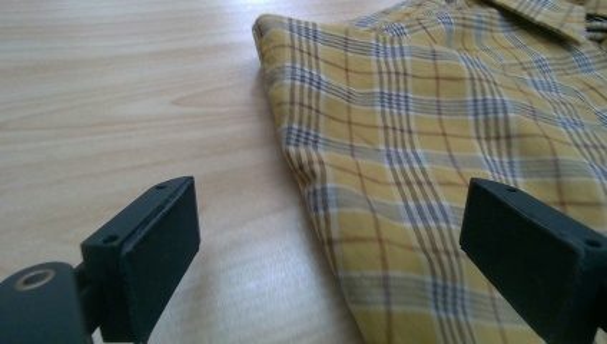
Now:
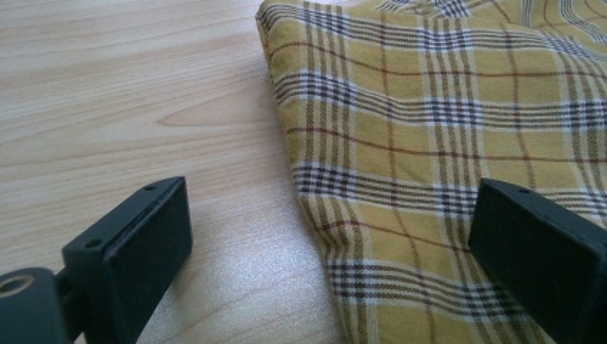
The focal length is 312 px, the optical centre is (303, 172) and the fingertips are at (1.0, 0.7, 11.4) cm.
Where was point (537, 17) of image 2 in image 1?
[458, 44]
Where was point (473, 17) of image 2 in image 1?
[411, 38]
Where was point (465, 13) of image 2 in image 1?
[406, 36]
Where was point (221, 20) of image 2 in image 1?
[220, 31]
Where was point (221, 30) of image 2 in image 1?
[220, 39]
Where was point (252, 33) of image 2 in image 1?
[246, 42]
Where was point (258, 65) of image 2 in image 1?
[251, 65]
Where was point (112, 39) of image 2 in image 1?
[131, 39]
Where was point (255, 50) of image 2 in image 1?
[249, 55]
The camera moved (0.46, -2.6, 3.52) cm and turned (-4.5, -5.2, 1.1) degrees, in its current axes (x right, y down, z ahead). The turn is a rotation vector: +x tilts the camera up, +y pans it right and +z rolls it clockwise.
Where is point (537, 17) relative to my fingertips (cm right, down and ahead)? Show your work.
Match in image 1: (458, 44)
Lens distortion: small
Without the rotation = (458, 44) rotated by (4.5, 5.2, -1.1) degrees = (499, 3)
Parallax in x = 499 - 537 = -38 px
Pixels from centre = 499 - 303 = 196 px
Depth = (focal length * move right - pixels from centre * move ahead) / parallax = (312 * 0.46 - 196 * 3.52) / (-38) = (143.52 - 689.92) / (-38) = -546.4 / (-38) = 14.4 cm
Right of the camera = (x - centre x) * depth / focal length = (537 - 303) * 14.4 / 312 = 10.8 cm
Down from the camera = (y - centre y) * depth / focal length = (17 - 172) * 14.4 / 312 = -7.2 cm
From the fingertips = (right, down, depth) - fingertips = (10.8, -7.2, 14.4) - (1.0, 0.7, 11.4) = (9.8, -7.9, 3.0) cm
Is that point where the fingertips would close? no
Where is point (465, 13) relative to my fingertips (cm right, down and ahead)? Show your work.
Match in image 1: (406, 36)
Lens distortion: small
Without the rotation = (406, 36) rotated by (4.5, 5.2, -1.1) degrees = (440, -2)
Parallax in x = 440 - 465 = -25 px
Pixels from centre = 440 - 303 = 137 px
Depth = (focal length * move right - pixels from centre * move ahead) / parallax = (312 * 0.46 - 137 * 3.52) / (-25) = (143.52 - 482.24) / (-25) = -338.72 / (-25) = 13.5 cm
Right of the camera = (x - centre x) * depth / focal length = (465 - 303) * 13.5 / 312 = 7.0 cm
Down from the camera = (y - centre y) * depth / focal length = (13 - 172) * 13.5 / 312 = -6.9 cm
From the fingertips = (right, down, depth) - fingertips = (7.0, -6.9, 13.5) - (1.0, 0.7, 11.4) = (6.0, -7.6, 2.1) cm
Is that point where the fingertips would close? no
